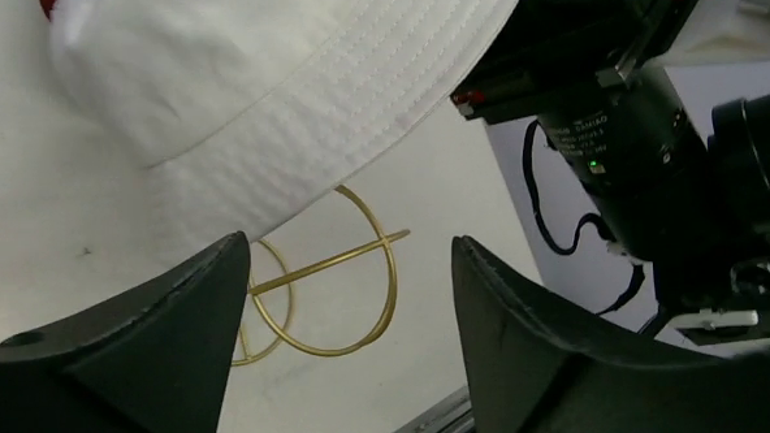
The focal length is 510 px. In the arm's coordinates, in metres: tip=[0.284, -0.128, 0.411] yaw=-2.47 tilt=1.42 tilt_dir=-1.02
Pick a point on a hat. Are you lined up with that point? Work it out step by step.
Hat: pixel (281, 35)
Where the gripper would land if lowered vertically: (70, 373)
Offset right in the picture ~ -0.021 m (measured parallel to the ground, though from here the point appears right of the landing spot)
Offset up in the picture ~ 0.083 m
Picture right, in the arm's axes = (cos(yaw), sin(yaw)) = (cos(-2.47), sin(-2.47)) = (-0.783, -0.622)
Picture up, in the arm's axes = (-sin(yaw), cos(yaw)) = (0.622, -0.783)
Move = offset right * picture right + offset up * picture up = -0.021 * (-0.783, -0.622) + 0.083 * (0.622, -0.783) = (0.068, -0.052) m
New position = tip + move = (0.284, -0.128) + (0.068, -0.052) = (0.352, -0.180) m
Distance to move = sqrt(0.068**2 + (-0.052)**2) = 0.086 m
Lined up (within 0.02 m)? 0.086 >= 0.02, so no
